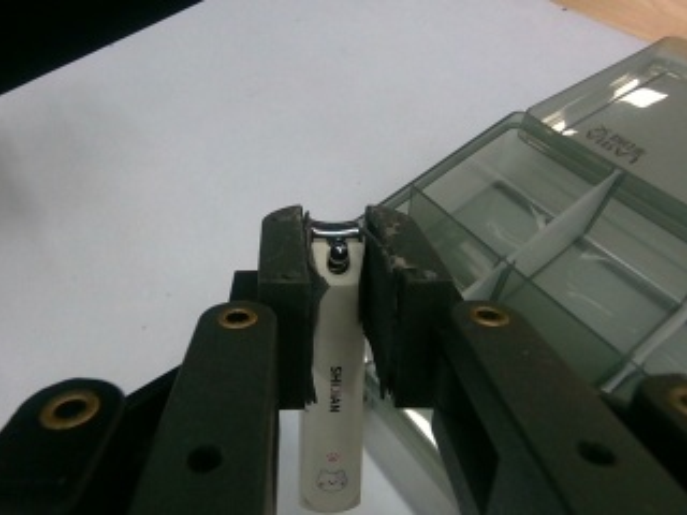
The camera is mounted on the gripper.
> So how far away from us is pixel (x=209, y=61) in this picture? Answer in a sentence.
Measured from the camera, pixel (x=209, y=61) is 32.0 cm away.
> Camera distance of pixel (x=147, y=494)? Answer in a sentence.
Judging by eye, pixel (x=147, y=494) is 4.4 cm from the camera.
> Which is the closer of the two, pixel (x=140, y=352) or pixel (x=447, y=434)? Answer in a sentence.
Measured from the camera, the closer of pixel (x=140, y=352) and pixel (x=447, y=434) is pixel (x=447, y=434).
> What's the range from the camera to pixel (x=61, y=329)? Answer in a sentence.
The depth at pixel (x=61, y=329) is 20.9 cm.
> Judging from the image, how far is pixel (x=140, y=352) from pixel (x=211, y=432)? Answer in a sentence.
The vector from pixel (x=140, y=352) to pixel (x=211, y=432) has a length of 16.8 cm.
